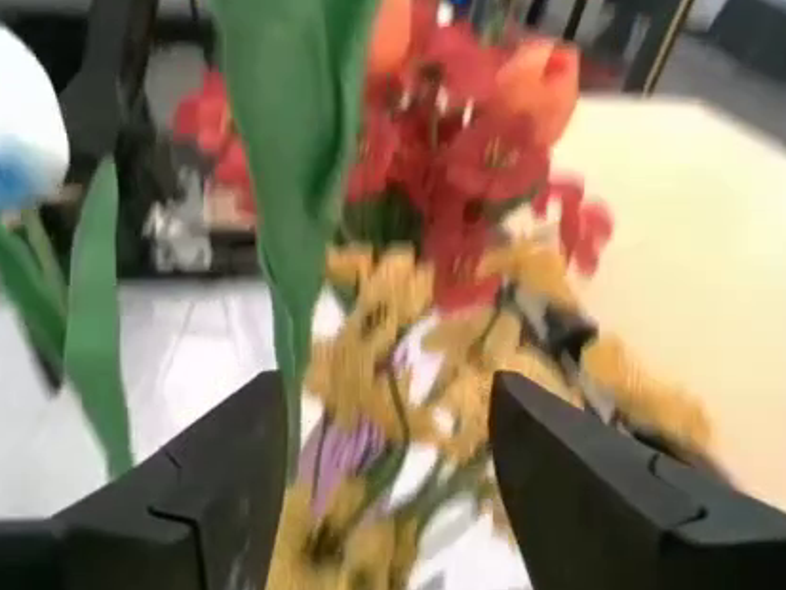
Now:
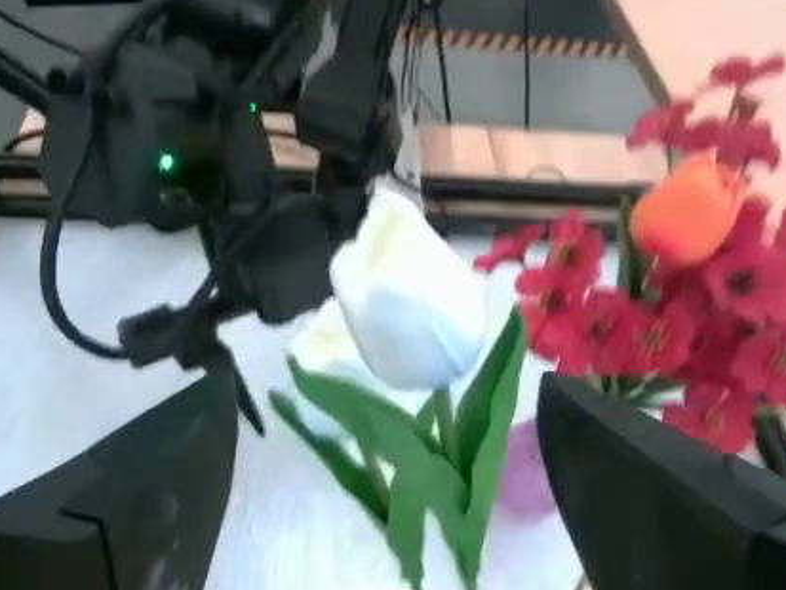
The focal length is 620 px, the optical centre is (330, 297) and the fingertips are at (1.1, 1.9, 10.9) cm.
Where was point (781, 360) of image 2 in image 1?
[494, 159]
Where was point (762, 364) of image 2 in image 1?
[476, 168]
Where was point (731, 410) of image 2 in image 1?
[471, 251]
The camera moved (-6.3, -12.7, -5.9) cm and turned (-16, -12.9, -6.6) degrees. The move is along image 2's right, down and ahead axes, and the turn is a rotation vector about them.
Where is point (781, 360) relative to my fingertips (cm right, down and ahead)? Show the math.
Match in image 1: (494, 159)
Lens distortion: small
With the camera's turn undone = (494, 159) rotated by (16, 12.9, 6.6) degrees = (716, -32)
Parallax in y = -32 − 360 = -392 px
Pixels from centre = -32 − 297 = -329 px
Depth = (focal length × move down − pixels from centre × move ahead) ÷ parallax = (620 × (-12.7) − (-329) × (-5.9)) ÷ (-392) = (-7874 − 1941.1) ÷ (-392) = -9815.1 ÷ (-392) = 25.0 cm
Right of the camera ≈ 18.4 cm
Down from the camera ≈ 2.6 cm
Offset = (right, down, depth) − fingertips = (18.4, 2.6, 25.0) − (1.1, 1.9, 10.9) = (17.3, 0.7, 14.1) cm
Between the fingers? no
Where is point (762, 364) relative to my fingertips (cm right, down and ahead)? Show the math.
Match in image 1: (476, 168)
Lens distortion: small
With the camera's turn undone = (476, 168) rotated by (16, 12.9, 6.6) degrees = (690, -21)
Parallax in y = -21 − 364 = -385 px
Pixels from centre = -21 − 297 = -318 px
Depth = (focal length × move down − pixels from centre × move ahead) ÷ parallax = (620 × (-12.7) − (-318) × (-5.9)) ÷ (-385) = (-7874 − 1876.2) ÷ (-385) = -9750.2 ÷ (-385) = 25.3 cm
Right of the camera ≈ 17.9 cm
Down from the camera ≈ 2.8 cm
Offset = (right, down, depth) − fingertips = (17.9, 2.8, 25.3) − (1.1, 1.9, 10.9) = (16.8, 0.9, 14.4) cm
Between the fingers? no
